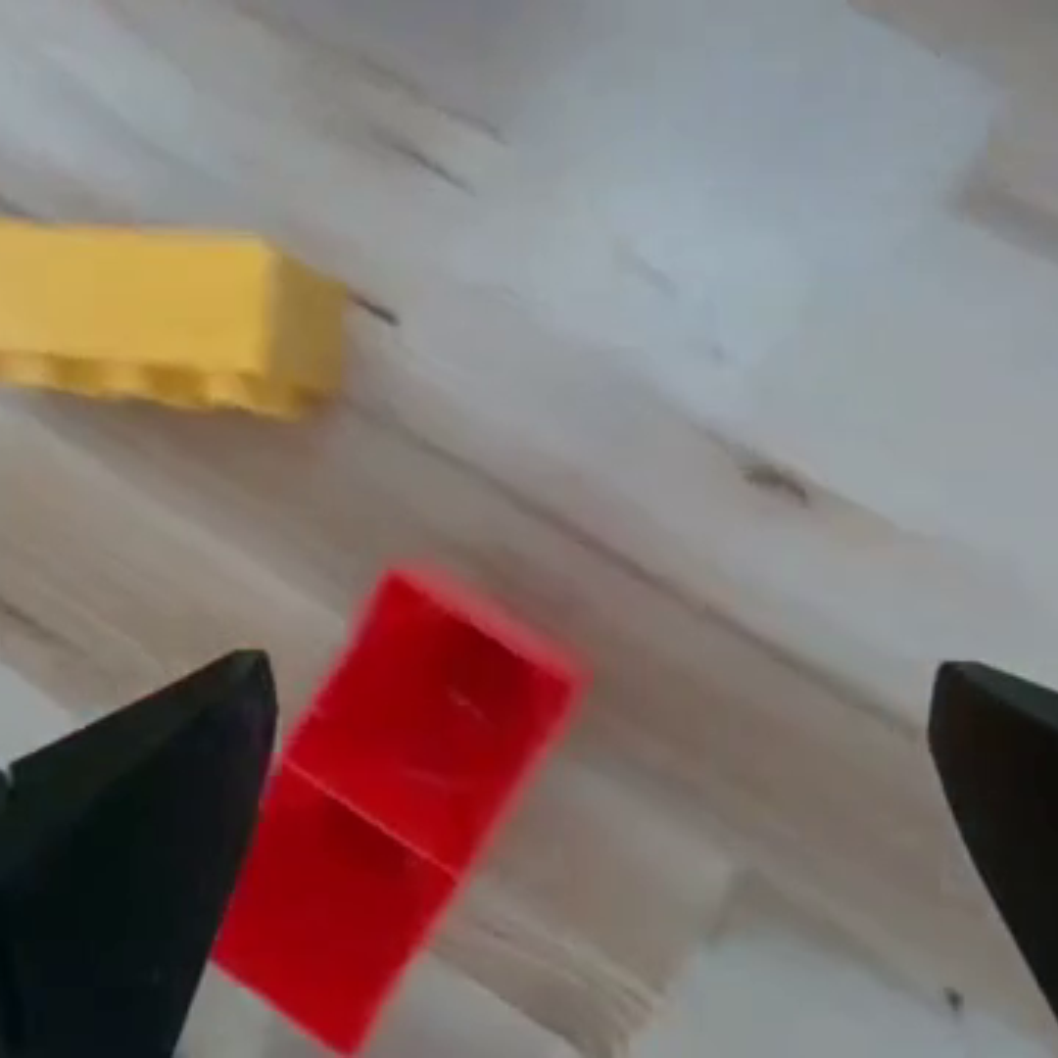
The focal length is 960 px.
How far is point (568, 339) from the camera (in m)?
0.165
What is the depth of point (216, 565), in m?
0.176
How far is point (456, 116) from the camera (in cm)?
16.7
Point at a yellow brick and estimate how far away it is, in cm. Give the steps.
Position in the image: (174, 318)
Edges: (104, 393), (122, 230)
Apparent span = sqrt((122 - 104)^2 + (393 - 230)^2) = 164 px
True span: about 2.6 cm
Distance = focal length * true span / apparent span = 960 * 2.6 / 164 = 15.2 cm
